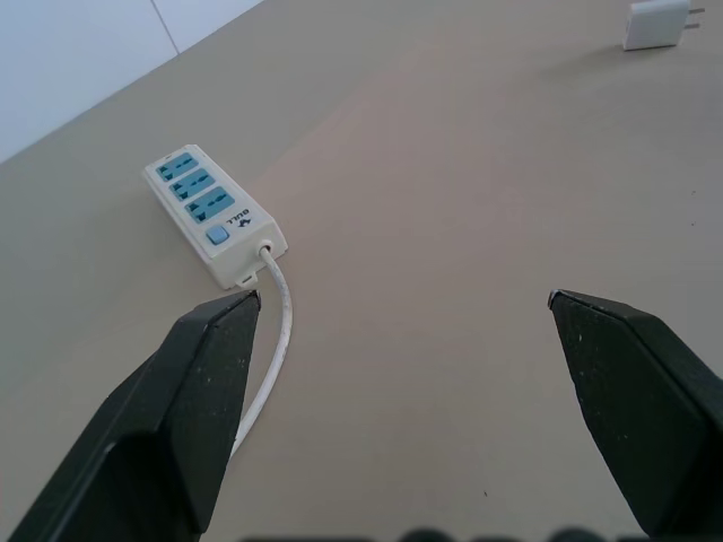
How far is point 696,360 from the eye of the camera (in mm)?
67

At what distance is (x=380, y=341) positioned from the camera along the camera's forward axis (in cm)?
27.7

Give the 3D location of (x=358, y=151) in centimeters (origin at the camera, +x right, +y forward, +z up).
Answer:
(-0.2, 41.7, 11.3)

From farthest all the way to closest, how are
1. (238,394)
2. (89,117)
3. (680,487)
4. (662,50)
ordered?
(89,117), (662,50), (238,394), (680,487)

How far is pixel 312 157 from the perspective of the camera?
0.43 m

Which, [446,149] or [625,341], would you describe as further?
[446,149]

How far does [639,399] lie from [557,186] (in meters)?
0.29

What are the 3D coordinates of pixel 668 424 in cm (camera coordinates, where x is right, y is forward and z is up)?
(4.5, 6.4, -2.2)

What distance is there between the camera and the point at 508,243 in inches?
12.01

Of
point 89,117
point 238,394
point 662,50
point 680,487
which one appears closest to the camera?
point 680,487

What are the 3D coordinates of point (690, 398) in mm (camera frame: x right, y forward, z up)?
(46, 61, -17)

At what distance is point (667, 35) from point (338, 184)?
32.9 cm

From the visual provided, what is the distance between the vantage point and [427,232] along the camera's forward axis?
33.0cm

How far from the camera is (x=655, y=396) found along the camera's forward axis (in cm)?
6.7

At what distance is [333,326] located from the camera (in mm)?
293

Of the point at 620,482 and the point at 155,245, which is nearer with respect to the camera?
the point at 620,482

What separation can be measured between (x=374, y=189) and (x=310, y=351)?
0.16 m

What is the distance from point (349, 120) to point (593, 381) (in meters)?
0.41

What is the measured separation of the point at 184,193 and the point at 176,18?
0.48m

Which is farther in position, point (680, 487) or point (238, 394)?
point (238, 394)

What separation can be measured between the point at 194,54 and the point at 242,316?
74.1 centimetres

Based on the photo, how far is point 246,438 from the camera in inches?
9.88

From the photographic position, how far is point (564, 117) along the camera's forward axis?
0.38m
